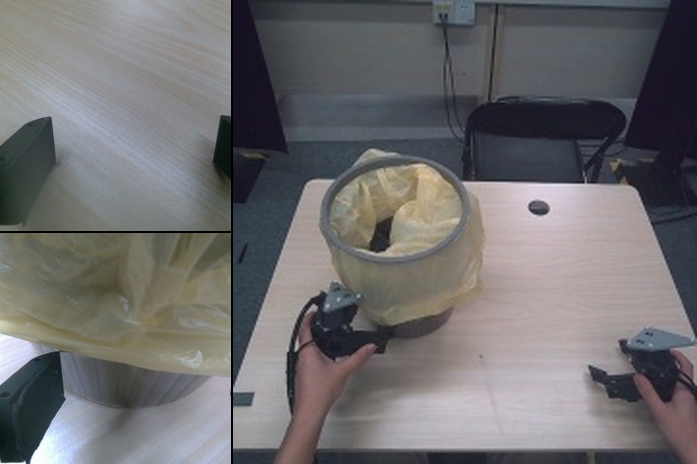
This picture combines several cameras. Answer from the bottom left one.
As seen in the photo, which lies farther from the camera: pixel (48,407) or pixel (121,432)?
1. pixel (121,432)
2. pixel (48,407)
1. pixel (121,432)
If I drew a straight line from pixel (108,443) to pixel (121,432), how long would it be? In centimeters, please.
1.1 centimeters
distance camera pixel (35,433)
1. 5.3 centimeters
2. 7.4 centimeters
2. 7.4 centimeters
